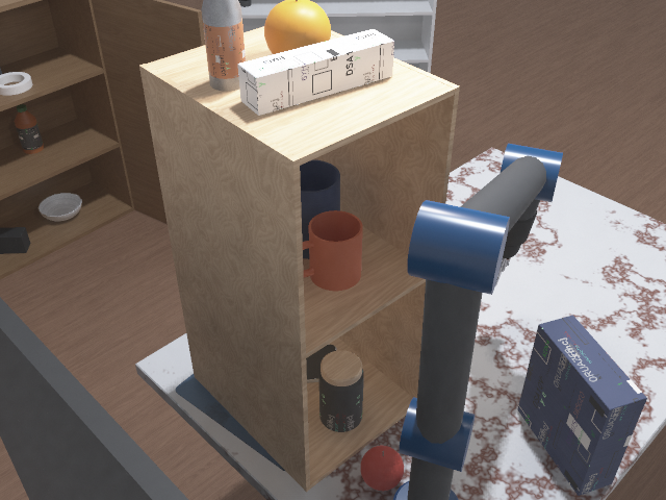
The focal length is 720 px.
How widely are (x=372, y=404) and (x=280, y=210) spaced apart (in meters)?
0.510

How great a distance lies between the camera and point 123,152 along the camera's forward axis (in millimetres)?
2503

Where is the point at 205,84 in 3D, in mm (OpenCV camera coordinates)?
(-147, -190, 832)

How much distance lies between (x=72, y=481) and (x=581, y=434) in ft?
2.175

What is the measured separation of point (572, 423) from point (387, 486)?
27.5 cm

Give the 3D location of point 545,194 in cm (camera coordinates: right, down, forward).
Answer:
(29.8, -7.8, 101.4)

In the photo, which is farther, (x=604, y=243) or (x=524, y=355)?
(x=604, y=243)

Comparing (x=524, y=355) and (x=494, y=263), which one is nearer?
(x=494, y=263)

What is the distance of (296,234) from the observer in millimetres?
757

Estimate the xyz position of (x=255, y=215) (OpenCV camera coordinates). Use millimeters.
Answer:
(-87, -39, 807)

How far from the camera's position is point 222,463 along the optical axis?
1805 mm

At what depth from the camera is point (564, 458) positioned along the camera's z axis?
1.057 meters

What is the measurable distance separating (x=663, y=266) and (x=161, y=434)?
1.265m

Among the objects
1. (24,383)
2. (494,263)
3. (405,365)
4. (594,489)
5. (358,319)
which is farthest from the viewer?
(405,365)

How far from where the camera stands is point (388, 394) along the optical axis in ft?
3.871

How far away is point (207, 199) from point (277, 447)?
0.399 m

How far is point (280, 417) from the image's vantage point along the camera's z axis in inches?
39.45

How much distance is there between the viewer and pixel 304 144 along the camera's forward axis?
0.727 m

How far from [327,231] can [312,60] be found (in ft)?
0.902

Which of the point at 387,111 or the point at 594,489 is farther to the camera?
the point at 594,489

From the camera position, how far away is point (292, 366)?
90.0 centimetres

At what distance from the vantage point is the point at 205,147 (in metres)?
0.830

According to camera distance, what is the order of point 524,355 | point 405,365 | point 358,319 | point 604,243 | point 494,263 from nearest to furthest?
point 494,263 → point 358,319 → point 405,365 → point 524,355 → point 604,243
